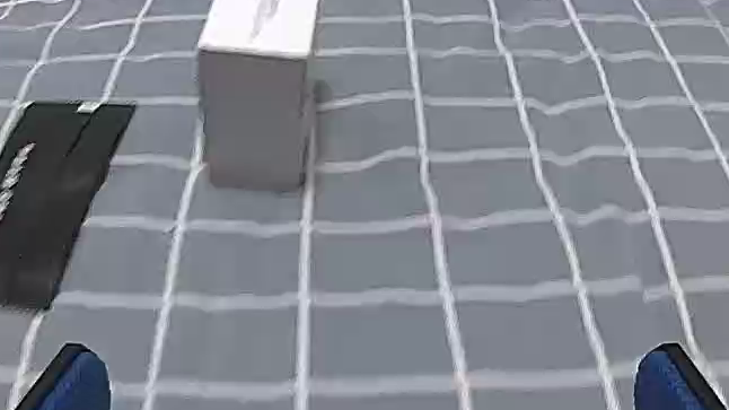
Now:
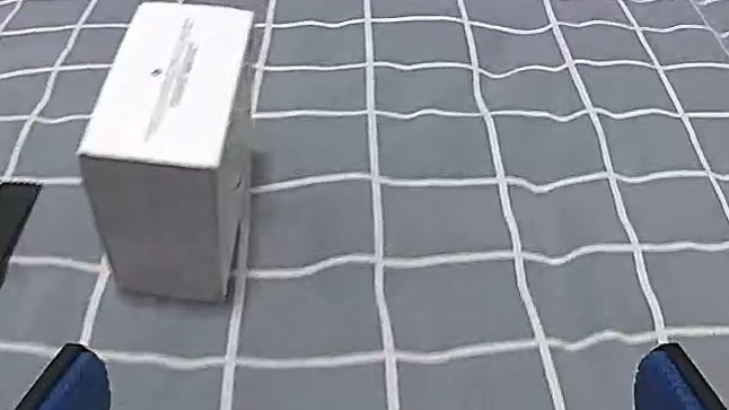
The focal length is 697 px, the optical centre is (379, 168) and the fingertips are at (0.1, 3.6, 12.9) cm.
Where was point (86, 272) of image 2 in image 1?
[179, 170]
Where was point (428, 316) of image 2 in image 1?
[466, 195]
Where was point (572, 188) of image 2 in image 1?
[579, 110]
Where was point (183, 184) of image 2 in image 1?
[280, 74]
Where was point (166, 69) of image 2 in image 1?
out of view
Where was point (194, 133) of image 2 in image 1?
[288, 37]
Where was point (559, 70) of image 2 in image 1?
[565, 24]
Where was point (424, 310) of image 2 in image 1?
[463, 190]
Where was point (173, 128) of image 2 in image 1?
[270, 33]
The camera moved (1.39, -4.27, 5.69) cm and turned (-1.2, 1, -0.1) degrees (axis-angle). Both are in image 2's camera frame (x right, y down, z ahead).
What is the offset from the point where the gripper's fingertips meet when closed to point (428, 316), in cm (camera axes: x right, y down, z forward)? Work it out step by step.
Match in image 1: (466, 195)
Lens distortion: small
Corrected for the turn = (466, 195) rotated by (1.2, -1, 0.1) degrees = (454, 180)
Disparity in y = 180 − 316 = -136 px
Pixels from centre = 180 − 168 = 12 px
Depth = (focal length × move down − pixels from centre × move ahead) ÷ disparity = (697 × (-4.27) − 12 × 5.69) ÷ (-136) = (-2976.19 − 68.28) ÷ (-136) = -3044.47 ÷ (-136) = 22.4 cm
Right of the camera = (x − centre x) × depth ÷ focal length = (428 − 379) × 22.4 ÷ 697 = 1.6 cm
Down from the camera = (y − centre y) × depth ÷ focal length = (316 − 168) × 22.4 ÷ 697 = 4.8 cm
From the fingertips = (right, down, depth) − fingertips = (1.6, 4.8, 22.4) − (0.1, 3.6, 12.9) = (1.5, 1.2, 9.5) cm
Between the fingers? no
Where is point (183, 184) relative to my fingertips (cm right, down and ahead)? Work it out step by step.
Match in image 1: (280, 74)
Lens distortion: small
Corrected for the turn = (280, 74) rotated by (1.2, -1, 0.1) degrees = (267, 59)
Disparity in y = 59 − 184 = -125 px
Pixels from centre = 59 − 168 = -109 px
Depth = (focal length × move down − pixels from centre × move ahead) ÷ disparity = (697 × (-4.27) − (-109) × 5.69) ÷ (-125) = (-2976.19 − (-620.21)) ÷ (-125) = -2355.98 ÷ (-125) = 18.8 cm
Right of the camera ≈ -5.5 cm
Down from the camera ≈ 0.4 cm
From the fingertips = (right, down, depth) − fingertips = (-5.5, 0.4, 18.8) − (0.1, 3.6, 12.9) = (-5.6, -3.2, 5.9) cm
Between the fingers? no
